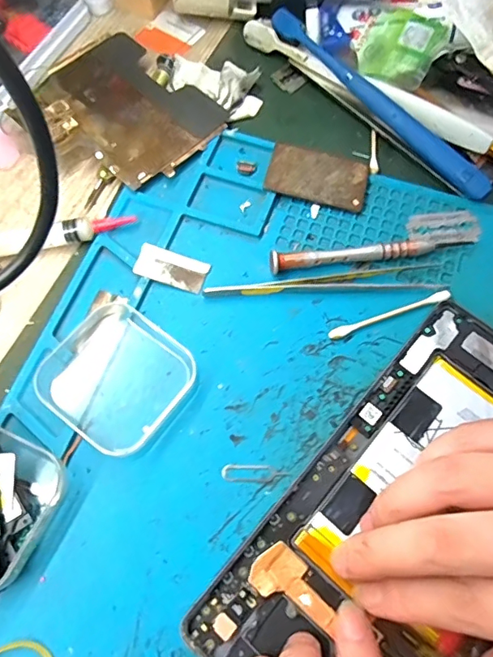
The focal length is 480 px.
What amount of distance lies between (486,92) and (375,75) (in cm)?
7.6

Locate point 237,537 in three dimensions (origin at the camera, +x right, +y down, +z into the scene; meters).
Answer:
(-0.004, 0.096, 0.222)

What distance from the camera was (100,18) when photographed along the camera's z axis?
36.5 centimetres

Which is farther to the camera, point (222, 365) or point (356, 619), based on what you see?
point (222, 365)

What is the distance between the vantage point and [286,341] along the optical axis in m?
0.260

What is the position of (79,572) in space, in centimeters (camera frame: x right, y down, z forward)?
(-7.4, 10.8, 21.5)

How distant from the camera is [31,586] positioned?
21.3 centimetres

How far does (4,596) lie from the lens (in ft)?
0.693

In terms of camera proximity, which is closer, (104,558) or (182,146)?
(104,558)

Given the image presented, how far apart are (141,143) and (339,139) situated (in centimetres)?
12.8

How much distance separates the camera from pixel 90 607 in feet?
0.686

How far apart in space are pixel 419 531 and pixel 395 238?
17.0cm

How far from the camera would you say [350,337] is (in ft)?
0.861

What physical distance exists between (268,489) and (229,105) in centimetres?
24.1

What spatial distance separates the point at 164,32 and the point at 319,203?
0.628 ft

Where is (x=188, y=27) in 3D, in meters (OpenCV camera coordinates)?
(-0.043, -0.224, 0.360)

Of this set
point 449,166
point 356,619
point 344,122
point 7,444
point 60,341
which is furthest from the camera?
point 344,122

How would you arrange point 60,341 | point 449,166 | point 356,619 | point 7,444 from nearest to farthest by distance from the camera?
point 356,619 < point 7,444 < point 60,341 < point 449,166

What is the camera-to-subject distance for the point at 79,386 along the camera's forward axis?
246 mm

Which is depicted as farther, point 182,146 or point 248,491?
point 182,146

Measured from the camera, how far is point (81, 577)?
0.214m

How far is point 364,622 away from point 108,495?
0.406 ft

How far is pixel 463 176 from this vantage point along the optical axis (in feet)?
0.956
